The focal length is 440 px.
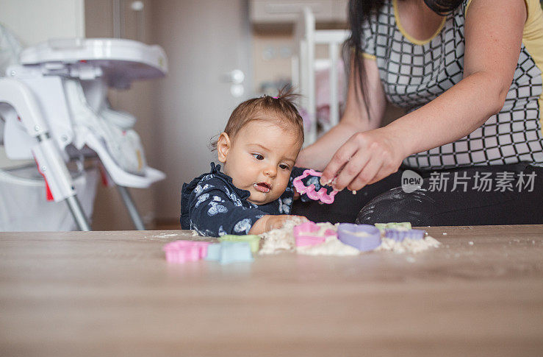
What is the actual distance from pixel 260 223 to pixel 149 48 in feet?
3.52

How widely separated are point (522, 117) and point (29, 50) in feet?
4.84

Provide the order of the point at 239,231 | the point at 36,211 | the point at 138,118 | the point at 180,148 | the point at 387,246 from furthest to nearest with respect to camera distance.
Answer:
the point at 180,148
the point at 138,118
the point at 36,211
the point at 239,231
the point at 387,246

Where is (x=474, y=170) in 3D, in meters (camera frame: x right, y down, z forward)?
(0.46, -0.02, 0.99)

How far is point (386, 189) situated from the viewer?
43.9 inches

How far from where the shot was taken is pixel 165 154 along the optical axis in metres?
3.66

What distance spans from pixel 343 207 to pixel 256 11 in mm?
2788

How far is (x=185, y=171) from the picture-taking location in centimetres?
373

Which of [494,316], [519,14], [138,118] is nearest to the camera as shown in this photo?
[494,316]

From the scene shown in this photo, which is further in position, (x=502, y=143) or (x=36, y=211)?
(x=36, y=211)

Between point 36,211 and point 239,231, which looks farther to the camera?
point 36,211

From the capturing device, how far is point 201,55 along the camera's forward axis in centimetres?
363

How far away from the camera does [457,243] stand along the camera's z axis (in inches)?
24.3

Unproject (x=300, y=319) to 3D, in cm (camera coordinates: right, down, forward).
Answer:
(2, 11, 36)

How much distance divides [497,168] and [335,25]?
2.91m

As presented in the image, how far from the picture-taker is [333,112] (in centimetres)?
216

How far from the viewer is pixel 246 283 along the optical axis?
44 centimetres

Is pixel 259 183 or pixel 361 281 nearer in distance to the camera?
pixel 361 281

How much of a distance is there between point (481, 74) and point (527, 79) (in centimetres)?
31

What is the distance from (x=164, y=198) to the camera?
12.1 ft

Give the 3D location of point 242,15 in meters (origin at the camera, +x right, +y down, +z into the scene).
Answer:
(-0.24, -1.35, 3.65)

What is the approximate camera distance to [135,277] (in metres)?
0.47

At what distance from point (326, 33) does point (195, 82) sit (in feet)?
5.48
